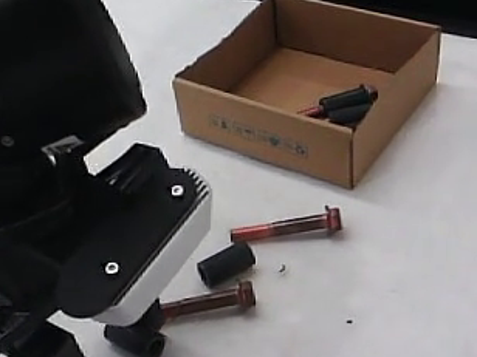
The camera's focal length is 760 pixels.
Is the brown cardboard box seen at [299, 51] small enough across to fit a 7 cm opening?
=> No
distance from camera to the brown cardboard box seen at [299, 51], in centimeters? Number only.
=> 66.3
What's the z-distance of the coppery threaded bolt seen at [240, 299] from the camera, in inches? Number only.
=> 17.9
